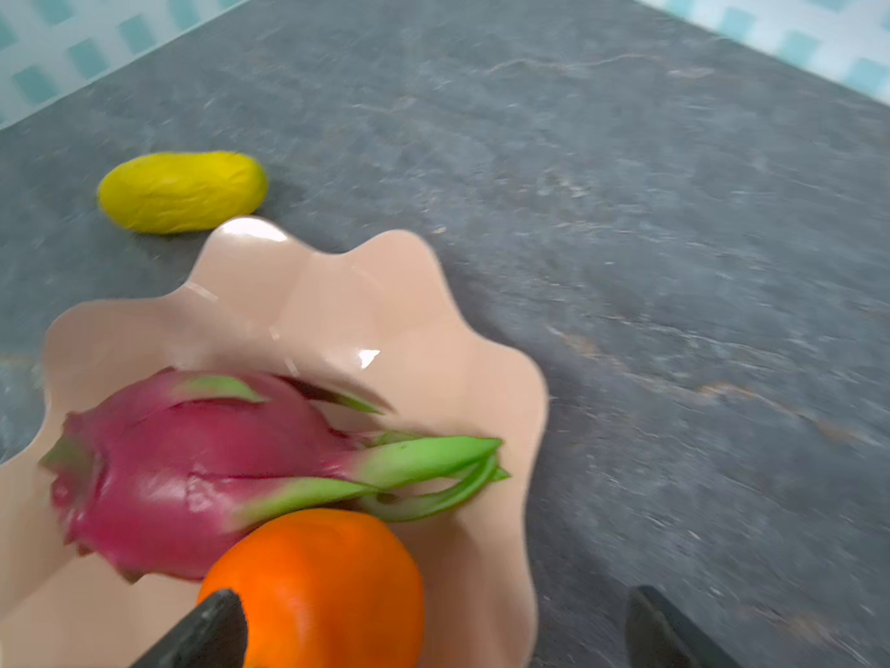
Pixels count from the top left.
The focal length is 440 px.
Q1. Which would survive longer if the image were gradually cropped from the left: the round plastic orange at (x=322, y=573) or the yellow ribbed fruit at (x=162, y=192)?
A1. the round plastic orange

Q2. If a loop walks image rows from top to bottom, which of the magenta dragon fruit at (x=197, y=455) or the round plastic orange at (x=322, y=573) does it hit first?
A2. the magenta dragon fruit

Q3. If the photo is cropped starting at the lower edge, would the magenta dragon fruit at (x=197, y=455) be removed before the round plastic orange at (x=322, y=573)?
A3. no

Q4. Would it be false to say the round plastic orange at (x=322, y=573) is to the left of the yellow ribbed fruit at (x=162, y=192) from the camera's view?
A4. yes

